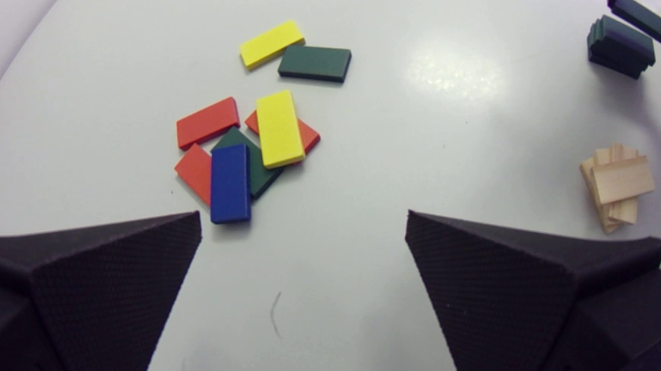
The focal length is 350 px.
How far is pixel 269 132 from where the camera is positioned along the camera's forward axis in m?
0.178

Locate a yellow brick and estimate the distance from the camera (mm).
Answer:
(271,42), 208 mm

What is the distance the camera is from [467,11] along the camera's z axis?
0.192 m

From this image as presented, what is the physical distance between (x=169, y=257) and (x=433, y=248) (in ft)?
0.245

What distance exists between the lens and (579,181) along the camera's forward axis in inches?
5.73

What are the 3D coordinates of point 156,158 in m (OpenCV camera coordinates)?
(-0.112, -0.014, 0.203)

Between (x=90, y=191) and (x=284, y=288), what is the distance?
0.533 ft

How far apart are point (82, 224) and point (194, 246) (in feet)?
0.522

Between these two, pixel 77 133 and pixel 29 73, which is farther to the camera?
pixel 29 73

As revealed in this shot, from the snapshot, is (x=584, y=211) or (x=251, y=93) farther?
(x=251, y=93)

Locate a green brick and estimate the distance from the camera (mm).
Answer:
[314,64], 195 mm

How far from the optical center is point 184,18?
9.80 inches

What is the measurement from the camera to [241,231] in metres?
0.176

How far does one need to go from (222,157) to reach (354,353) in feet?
0.395

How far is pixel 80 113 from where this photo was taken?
0.240 m

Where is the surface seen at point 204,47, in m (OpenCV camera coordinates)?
(-0.093, -0.101, 0.228)

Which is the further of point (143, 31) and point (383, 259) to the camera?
point (143, 31)

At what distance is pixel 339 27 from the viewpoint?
208 millimetres

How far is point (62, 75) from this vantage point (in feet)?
0.891
